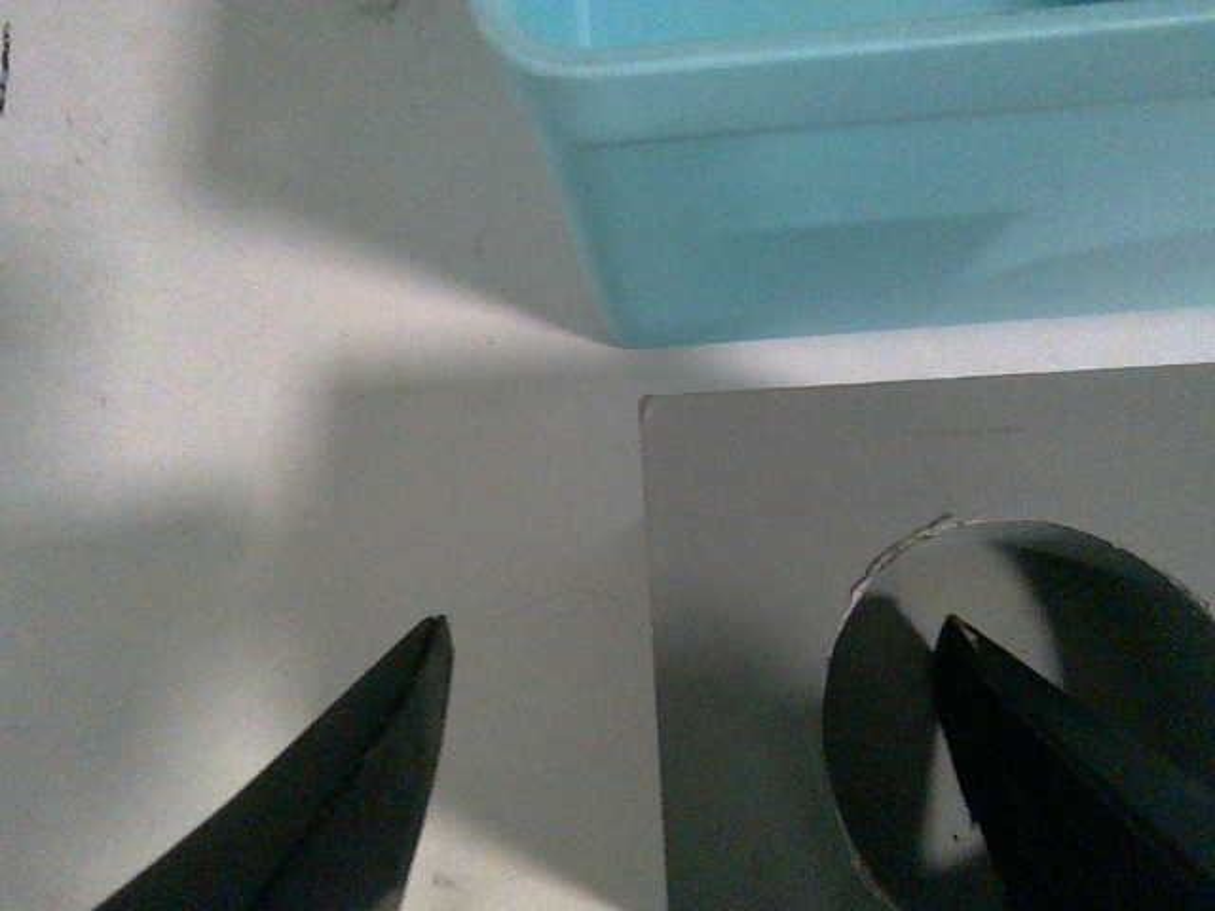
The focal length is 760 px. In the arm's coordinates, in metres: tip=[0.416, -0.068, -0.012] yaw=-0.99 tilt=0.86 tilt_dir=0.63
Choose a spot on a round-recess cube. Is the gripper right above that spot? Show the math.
Round-recess cube: pixel (798, 494)
Going straight down, the gripper lands at: (673, 625)
Gap right in the picture ≈ 0.015 m
Gap up in the picture ≈ 0.014 m
Picture right, in the arm's axes = (cos(yaw), sin(yaw)) = (cos(-0.99), sin(-0.99)) = (0.549, -0.836)
Picture up, in the arm's axes = (-sin(yaw), cos(yaw)) = (0.836, 0.549)
Move = gap right × picture right + gap up × picture up = 0.015 × (0.549, -0.836) + 0.014 × (0.836, 0.549) = (0.020, -0.005) m
Goal = tip + move = (0.416, -0.068) + (0.020, -0.005) = (0.436, -0.073) m
Length of the move = √(0.020² + (-0.005)²) = 0.021 m
Lined up (within 0.02 m)? 0.021 ≥ 0.02, so no
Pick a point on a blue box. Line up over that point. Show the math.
Blue box: pixel (855, 190)
Going straight down, the gripper lands at: (673, 625)
Gap right in the picture ≈ 0.029 m
Gap up in the picture ≈ 0.066 m
Picture right, in the arm's axes = (cos(yaw), sin(yaw)) = (cos(-0.99), sin(-0.99)) = (0.549, -0.836)
Picture up, in the arm's axes = (-sin(yaw), cos(yaw)) = (0.836, 0.549)
Move = gap right × picture right + gap up × picture up = 0.029 × (0.549, -0.836) + 0.066 × (0.836, 0.549) = (0.071, 0.012) m
Goal = tip + move = (0.416, -0.068) + (0.071, 0.012) = (0.487, -0.056) m
Length of the move = √(0.071² + 0.012²) = 0.072 m
Lined up to begin with (within 0.02 m)? 0.072 ≥ 0.02, so no
